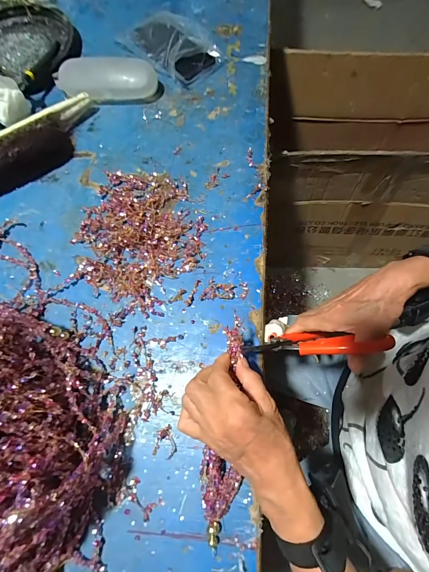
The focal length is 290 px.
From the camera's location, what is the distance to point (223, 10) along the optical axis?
2.003 feet

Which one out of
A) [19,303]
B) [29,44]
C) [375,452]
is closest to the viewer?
[375,452]

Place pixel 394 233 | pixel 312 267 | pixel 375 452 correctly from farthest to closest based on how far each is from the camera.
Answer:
pixel 312 267 > pixel 394 233 > pixel 375 452

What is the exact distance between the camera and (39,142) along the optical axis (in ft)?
1.56

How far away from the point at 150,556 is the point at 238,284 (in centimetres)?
31.3

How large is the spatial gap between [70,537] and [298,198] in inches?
31.23

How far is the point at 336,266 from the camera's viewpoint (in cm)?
110.4

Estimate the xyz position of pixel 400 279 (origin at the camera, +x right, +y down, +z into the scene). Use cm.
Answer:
(20.1, -0.5, 28.4)

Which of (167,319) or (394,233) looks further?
(394,233)

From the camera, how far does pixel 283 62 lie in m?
0.80

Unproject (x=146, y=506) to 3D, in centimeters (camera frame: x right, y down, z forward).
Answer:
(-7.1, 24.1, 30.4)

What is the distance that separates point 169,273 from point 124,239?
0.08 metres

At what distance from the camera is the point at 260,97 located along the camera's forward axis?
0.52 metres

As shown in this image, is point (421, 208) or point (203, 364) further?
point (421, 208)

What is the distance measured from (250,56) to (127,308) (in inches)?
20.12

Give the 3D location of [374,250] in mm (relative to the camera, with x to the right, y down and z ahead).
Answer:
(571, -119, 959)

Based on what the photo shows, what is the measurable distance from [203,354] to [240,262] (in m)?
0.13

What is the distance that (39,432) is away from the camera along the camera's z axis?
27.4cm

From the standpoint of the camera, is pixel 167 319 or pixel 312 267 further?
pixel 312 267

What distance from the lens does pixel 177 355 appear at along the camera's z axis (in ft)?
1.19

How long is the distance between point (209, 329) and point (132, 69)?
454 mm

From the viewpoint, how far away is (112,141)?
0.51 m

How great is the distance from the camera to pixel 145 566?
285 millimetres
